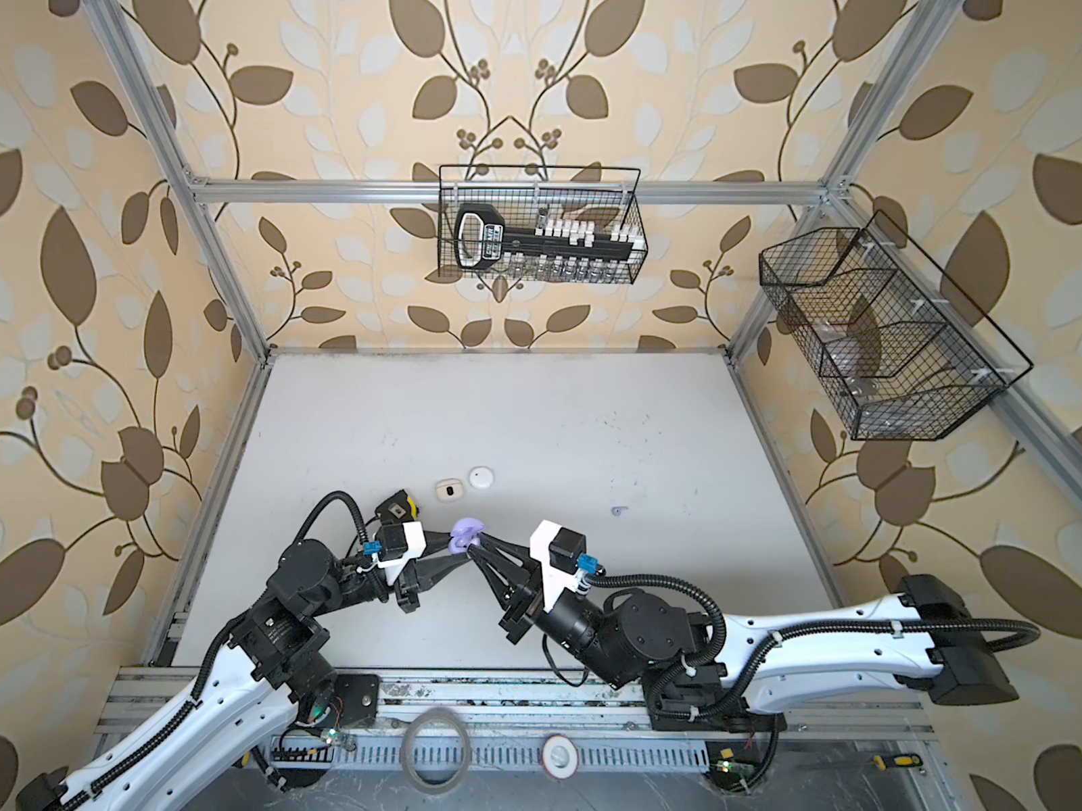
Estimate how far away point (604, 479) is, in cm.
99.2
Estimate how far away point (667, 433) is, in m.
1.068
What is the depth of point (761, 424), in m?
1.145
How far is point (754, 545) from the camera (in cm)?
91.1
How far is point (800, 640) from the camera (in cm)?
46.6
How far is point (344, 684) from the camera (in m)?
0.763
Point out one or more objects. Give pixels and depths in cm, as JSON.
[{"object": "white earbud charging case", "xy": [481, 477], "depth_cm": 98.4}, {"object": "yellow handled screwdriver", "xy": [882, 763], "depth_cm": 69.5}, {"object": "grey tape roll", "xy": [439, 715], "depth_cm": 69.8}]
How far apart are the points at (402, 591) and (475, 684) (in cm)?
31.6
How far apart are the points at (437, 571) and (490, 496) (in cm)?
39.6
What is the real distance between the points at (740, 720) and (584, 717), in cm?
21.2
